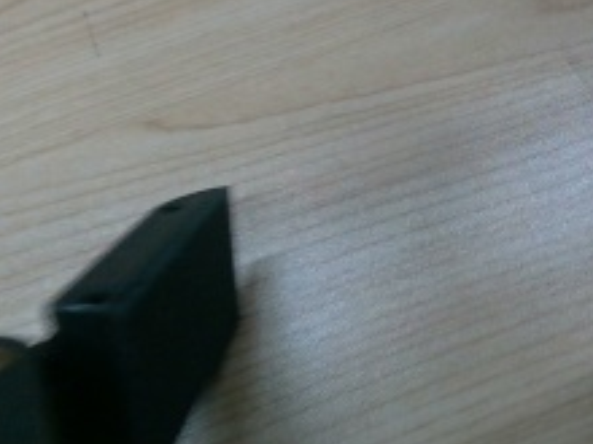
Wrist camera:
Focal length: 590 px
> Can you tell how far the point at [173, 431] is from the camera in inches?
3
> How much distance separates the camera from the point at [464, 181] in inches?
4
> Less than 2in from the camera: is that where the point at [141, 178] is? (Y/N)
N
